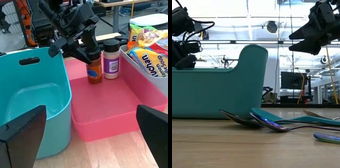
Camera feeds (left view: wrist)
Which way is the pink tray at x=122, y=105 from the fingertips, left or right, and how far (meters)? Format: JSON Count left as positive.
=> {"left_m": -0.104}
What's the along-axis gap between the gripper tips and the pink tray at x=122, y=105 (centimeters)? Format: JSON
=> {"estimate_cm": 23.9}
